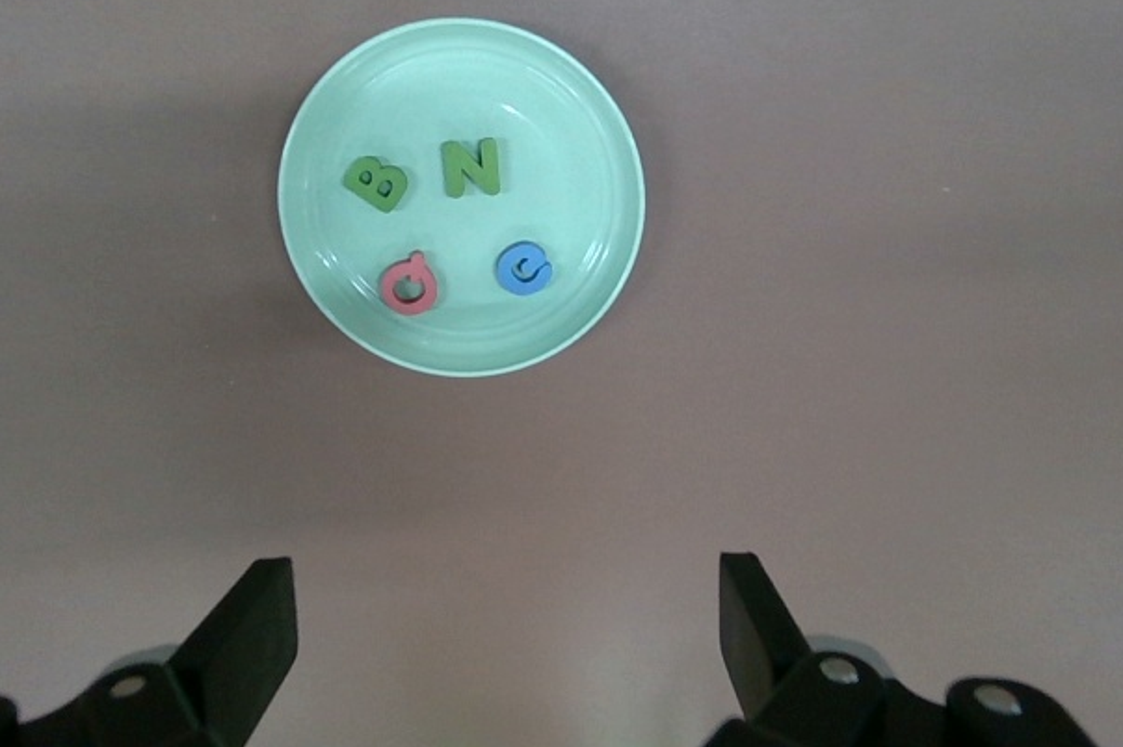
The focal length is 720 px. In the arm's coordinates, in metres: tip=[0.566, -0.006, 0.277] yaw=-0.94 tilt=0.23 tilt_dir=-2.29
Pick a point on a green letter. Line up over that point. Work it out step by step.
Green letter: pixel (462, 168)
Where the gripper would land: (507, 254)
Gap right in the picture ≈ -0.024 m
Gap up in the picture ≈ 0.051 m
Picture right, in the arm's axes = (cos(yaw), sin(yaw)) = (cos(-0.94), sin(-0.94)) = (0.590, -0.808)
Picture up, in the arm's axes = (-sin(yaw), cos(yaw)) = (0.808, 0.590)
Move = gap right · picture right + gap up · picture up = -0.024 · (0.590, -0.808) + 0.051 · (0.808, 0.590) = (0.027, 0.049) m
Goal = tip + move = (0.566, -0.006) + (0.027, 0.049) = (0.593, 0.043) m
Distance to move = √(0.027² + 0.049²) = 0.056 m
Lined up before the move (within 0.02 m)? 0.056 ≥ 0.02, so no
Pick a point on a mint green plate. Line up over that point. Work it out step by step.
Mint green plate: pixel (428, 84)
Where the gripper would land: (507, 254)
Gap right in the picture ≈ -0.039 m
Gap up in the picture ≈ 0.096 m
Picture right, in the arm's axes = (cos(yaw), sin(yaw)) = (cos(-0.94), sin(-0.94)) = (0.590, -0.808)
Picture up, in the arm's axes = (-sin(yaw), cos(yaw)) = (0.808, 0.590)
Move = gap right · picture right + gap up · picture up = -0.039 · (0.590, -0.808) + 0.096 · (0.808, 0.590) = (0.055, 0.088) m
Goal = tip + move = (0.566, -0.006) + (0.055, 0.088) = (0.621, 0.082) m
Distance to move = √(0.055² + 0.088²) = 0.104 m
Lined up before the move (within 0.02 m)? 0.104 ≥ 0.02, so no
